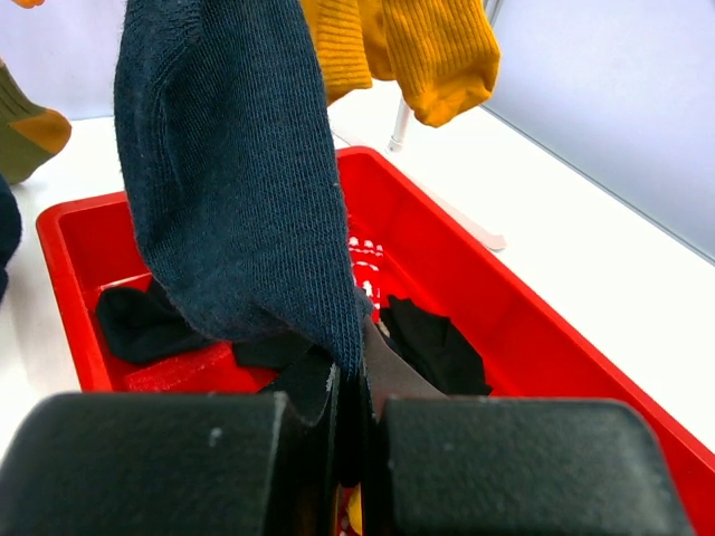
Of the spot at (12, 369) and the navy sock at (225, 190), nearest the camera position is the navy sock at (225, 190).
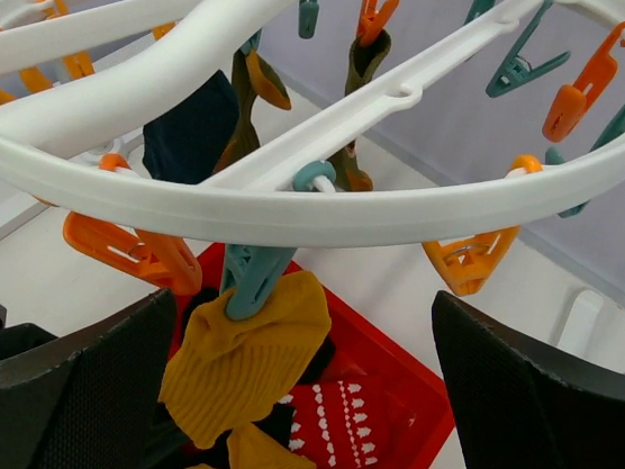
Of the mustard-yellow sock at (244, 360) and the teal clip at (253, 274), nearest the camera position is the teal clip.
